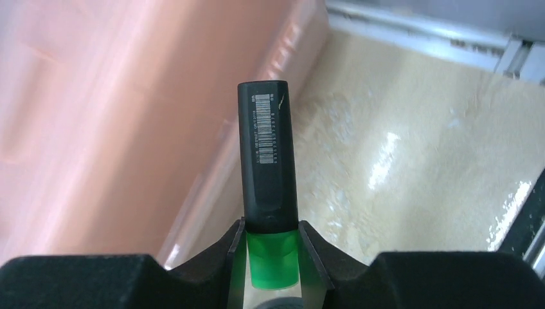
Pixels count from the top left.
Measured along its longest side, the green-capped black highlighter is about 0.096m.
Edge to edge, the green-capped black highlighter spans 0.024m.
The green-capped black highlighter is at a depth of 0.125m.
